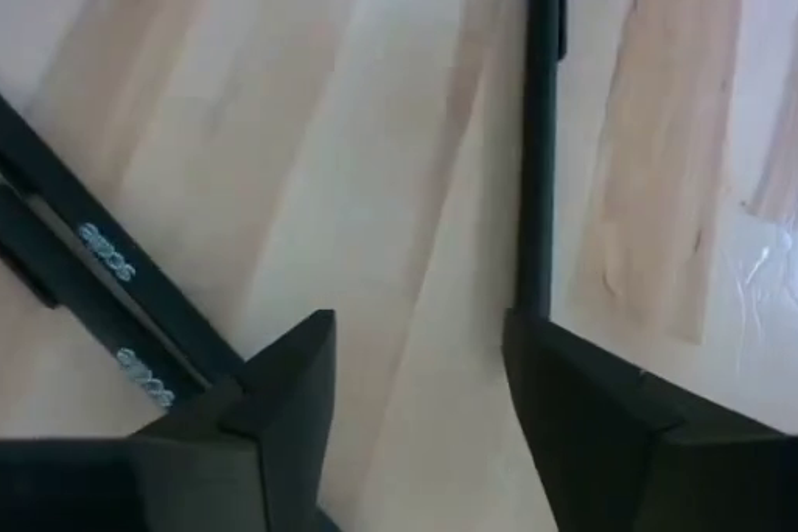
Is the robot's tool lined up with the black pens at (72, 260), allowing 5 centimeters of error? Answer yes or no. No
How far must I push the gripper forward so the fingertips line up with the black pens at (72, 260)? About 0.9 inches
